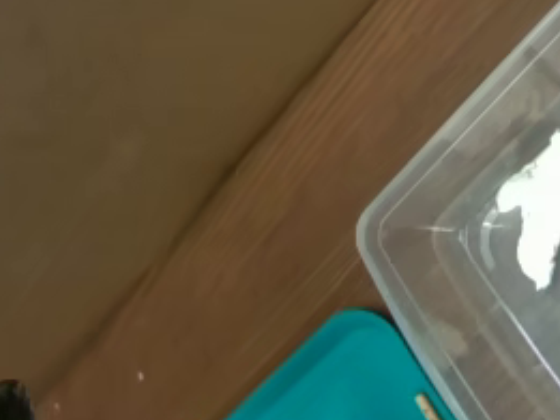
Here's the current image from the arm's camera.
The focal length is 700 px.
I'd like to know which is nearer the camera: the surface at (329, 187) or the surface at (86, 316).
the surface at (329, 187)
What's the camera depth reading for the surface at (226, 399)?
644 mm
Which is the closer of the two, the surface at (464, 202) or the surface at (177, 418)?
the surface at (464, 202)
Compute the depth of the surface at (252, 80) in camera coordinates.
567 mm
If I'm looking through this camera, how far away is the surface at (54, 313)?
725 mm
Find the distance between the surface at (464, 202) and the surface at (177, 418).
375 mm
